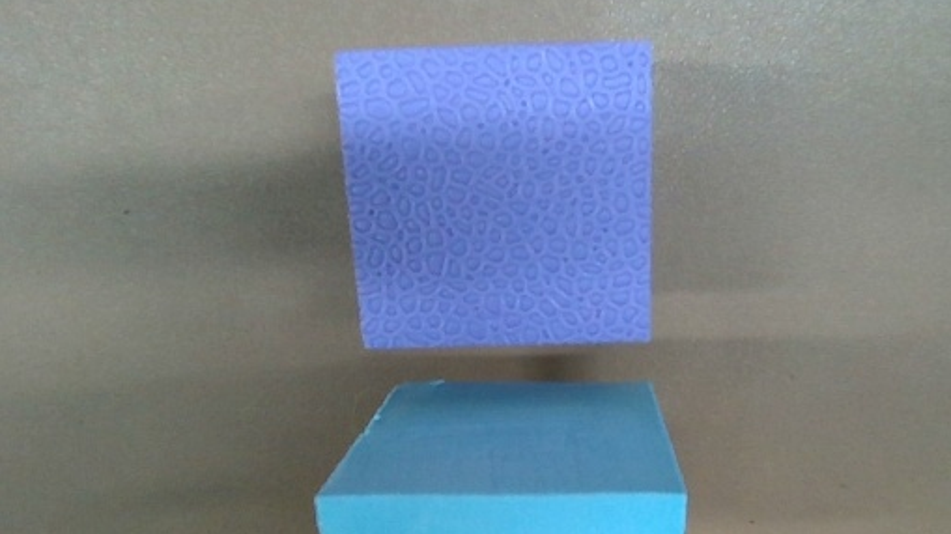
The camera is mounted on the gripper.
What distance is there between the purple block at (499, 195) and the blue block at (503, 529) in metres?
Roughly 0.060 metres.

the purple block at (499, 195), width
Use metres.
Roughly 0.057 metres.

